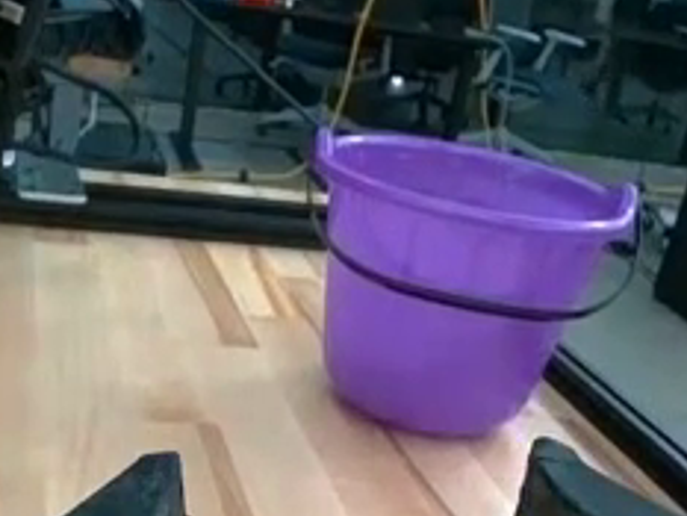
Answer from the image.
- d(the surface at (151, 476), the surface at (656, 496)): 0.454 metres
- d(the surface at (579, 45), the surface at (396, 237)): 4.502 metres
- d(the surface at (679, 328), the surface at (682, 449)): 3.142 metres
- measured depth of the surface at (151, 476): 0.094 metres
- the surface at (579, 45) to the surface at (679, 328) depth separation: 1.225 metres
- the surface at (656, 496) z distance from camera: 0.498 metres
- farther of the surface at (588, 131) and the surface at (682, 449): the surface at (588, 131)
